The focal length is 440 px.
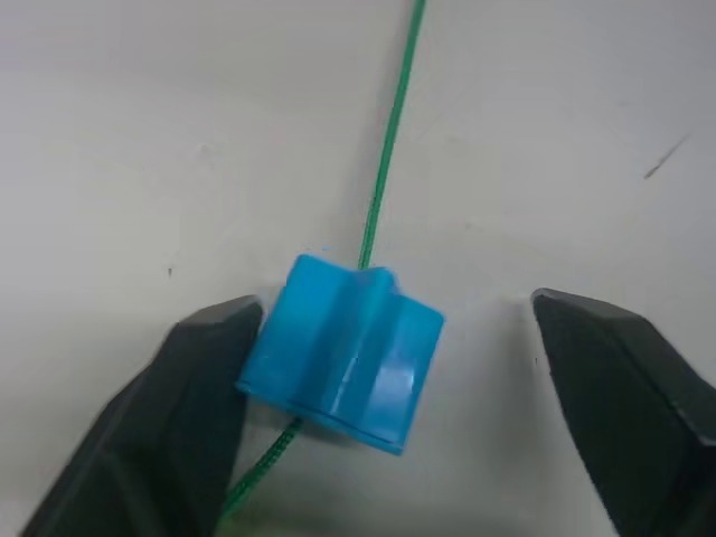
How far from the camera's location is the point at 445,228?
11.3 centimetres

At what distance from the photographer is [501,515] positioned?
8.6cm

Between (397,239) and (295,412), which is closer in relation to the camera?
(295,412)

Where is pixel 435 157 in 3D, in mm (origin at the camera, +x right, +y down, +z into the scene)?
(21, -30, 119)

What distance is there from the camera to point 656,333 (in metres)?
0.070

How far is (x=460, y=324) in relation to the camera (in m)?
0.104

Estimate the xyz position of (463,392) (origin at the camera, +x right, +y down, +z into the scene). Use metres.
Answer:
(0.023, 0.028, 0.097)

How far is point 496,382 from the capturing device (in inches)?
3.89

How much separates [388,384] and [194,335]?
0.035 m

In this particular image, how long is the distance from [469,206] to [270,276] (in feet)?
0.177

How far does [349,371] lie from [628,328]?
4.7cm

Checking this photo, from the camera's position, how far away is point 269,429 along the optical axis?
91 mm

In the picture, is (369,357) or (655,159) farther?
(655,159)

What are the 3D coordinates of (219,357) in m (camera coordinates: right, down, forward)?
(-0.023, 0.015, 0.073)

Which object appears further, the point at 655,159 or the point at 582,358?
the point at 655,159

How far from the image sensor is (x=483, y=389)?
9.8 cm

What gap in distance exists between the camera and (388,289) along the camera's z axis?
8.4cm

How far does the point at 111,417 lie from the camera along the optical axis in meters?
0.062

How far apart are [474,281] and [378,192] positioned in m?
0.033

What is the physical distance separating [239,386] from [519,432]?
0.059 meters

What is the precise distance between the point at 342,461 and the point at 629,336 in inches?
2.28
